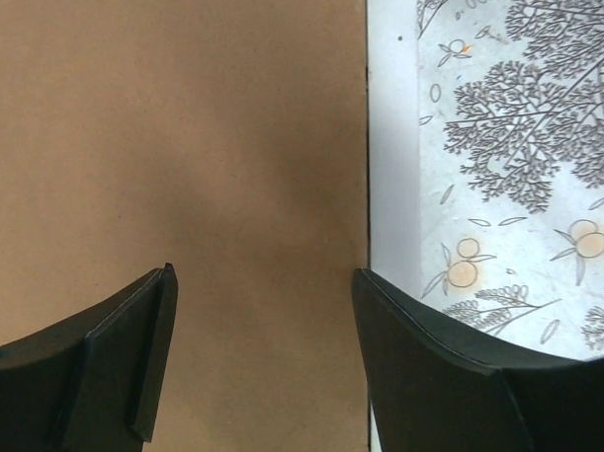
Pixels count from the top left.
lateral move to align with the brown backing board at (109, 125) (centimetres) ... left: 6.5
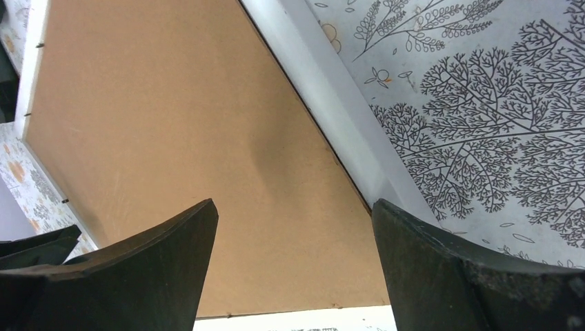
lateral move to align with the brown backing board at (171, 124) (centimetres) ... left: 9.5
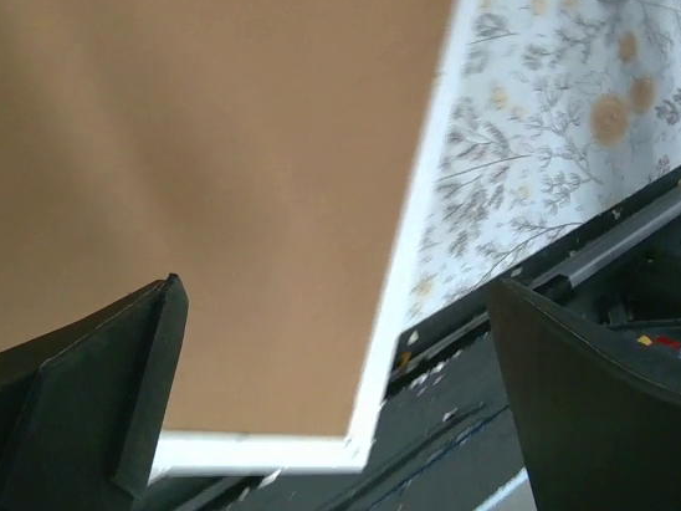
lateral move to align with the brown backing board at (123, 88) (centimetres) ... left: 9.0
